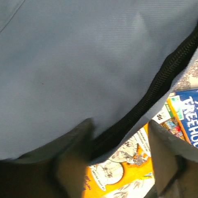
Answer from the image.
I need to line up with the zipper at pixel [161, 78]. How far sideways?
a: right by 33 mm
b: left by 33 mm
a
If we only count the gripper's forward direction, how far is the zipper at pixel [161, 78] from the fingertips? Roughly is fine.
22 mm.
